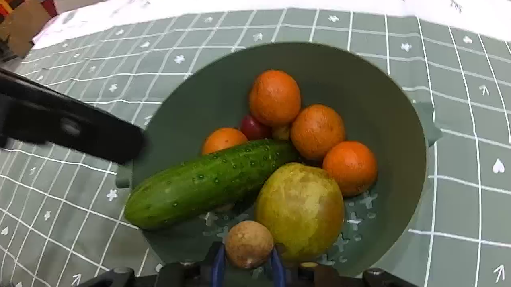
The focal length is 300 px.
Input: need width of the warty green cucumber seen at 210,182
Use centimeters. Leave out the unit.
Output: 3.5
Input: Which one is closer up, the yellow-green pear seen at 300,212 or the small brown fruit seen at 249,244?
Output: small brown fruit
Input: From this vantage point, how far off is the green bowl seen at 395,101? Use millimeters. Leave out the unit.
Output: 187
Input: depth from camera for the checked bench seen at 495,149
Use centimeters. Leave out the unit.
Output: 21.7
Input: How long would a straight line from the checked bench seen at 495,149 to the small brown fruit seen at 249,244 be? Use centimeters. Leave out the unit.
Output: 25.5
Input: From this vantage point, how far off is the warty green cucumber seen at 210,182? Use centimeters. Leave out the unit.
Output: 18.5
